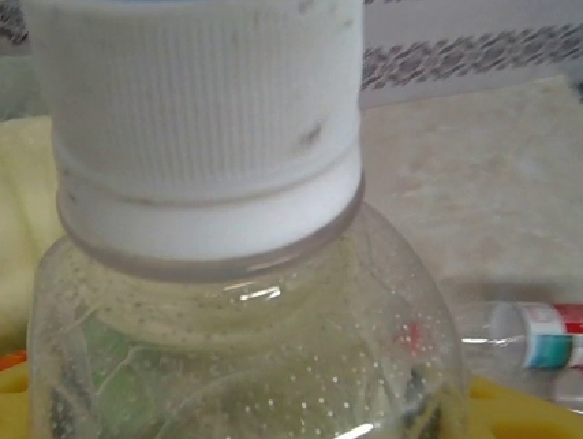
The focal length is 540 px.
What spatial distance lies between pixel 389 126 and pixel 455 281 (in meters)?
0.21

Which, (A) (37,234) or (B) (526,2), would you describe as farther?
(B) (526,2)

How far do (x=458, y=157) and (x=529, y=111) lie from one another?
147 mm

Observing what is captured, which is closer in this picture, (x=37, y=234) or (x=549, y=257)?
(x=37, y=234)

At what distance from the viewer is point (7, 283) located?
340 mm

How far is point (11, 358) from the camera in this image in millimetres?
375

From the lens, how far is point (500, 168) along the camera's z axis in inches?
27.17

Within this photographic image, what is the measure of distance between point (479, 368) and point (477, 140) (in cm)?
29.3

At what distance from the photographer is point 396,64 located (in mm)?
640

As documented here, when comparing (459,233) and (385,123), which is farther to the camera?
(385,123)

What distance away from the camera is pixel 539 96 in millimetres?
768

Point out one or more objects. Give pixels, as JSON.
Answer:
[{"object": "clear plastic bottle", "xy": [234, 316]}]

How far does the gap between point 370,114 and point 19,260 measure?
0.48 meters

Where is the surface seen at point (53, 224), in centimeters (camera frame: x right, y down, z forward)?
(-14.9, 0.4, 32.5)

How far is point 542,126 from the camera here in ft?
2.43

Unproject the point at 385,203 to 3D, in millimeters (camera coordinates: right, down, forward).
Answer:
(107, -19, 633)

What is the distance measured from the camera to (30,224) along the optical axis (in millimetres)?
316

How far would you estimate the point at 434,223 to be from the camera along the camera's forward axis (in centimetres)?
63.2
